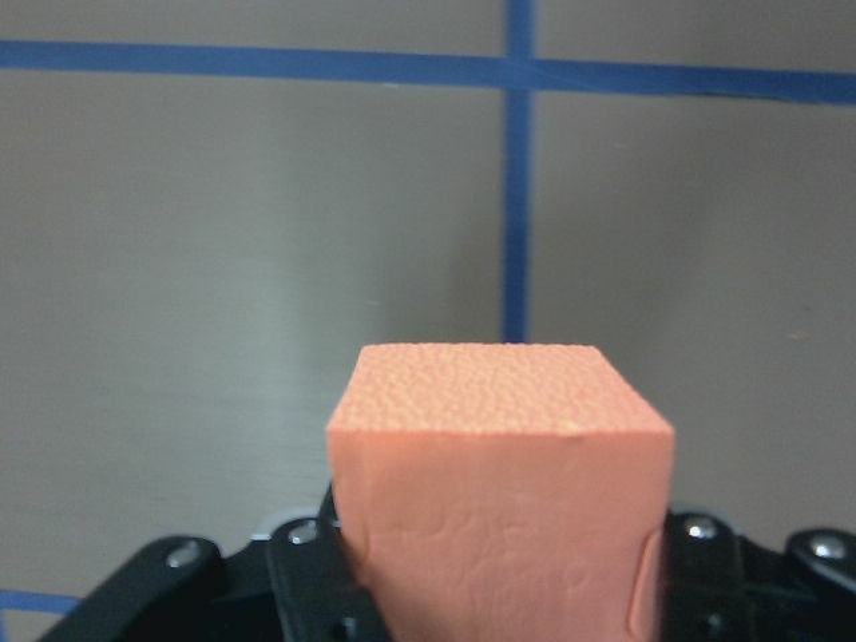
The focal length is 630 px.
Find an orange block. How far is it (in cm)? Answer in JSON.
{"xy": [503, 471], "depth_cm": 10.2}
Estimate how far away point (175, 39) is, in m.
0.218
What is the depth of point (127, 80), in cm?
22.2
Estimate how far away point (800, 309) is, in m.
0.225
